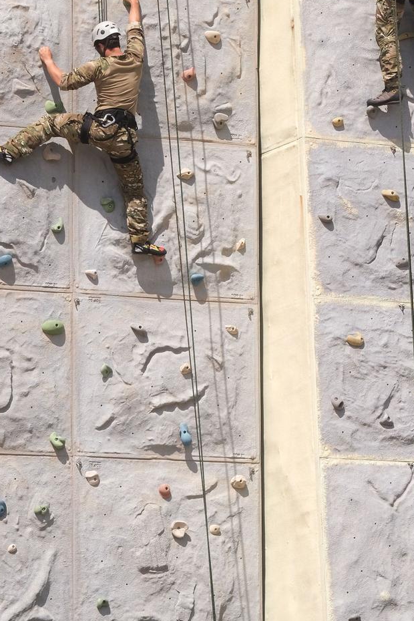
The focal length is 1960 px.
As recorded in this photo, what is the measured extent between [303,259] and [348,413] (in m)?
1.39

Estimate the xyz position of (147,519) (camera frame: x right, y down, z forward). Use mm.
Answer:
(-512, 1787, 16763)

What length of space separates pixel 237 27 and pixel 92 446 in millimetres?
4080

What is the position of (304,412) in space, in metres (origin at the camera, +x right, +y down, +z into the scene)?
(0.85, 0.88, 16.97)

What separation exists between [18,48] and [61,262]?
188cm

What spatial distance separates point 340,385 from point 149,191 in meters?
2.40

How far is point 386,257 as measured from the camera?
56.8 ft

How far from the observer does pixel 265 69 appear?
58.6 feet

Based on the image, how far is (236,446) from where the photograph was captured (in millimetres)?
17297

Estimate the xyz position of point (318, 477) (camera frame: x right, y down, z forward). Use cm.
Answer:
(95, 142, 1665)

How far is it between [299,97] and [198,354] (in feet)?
7.96

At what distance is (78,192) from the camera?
1703cm

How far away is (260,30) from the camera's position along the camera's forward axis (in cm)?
1801

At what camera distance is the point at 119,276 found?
1708cm

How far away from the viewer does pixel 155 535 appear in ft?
55.0

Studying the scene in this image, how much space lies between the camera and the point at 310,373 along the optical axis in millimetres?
16925

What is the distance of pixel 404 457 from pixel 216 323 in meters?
2.04

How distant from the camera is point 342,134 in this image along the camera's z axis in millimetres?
17393
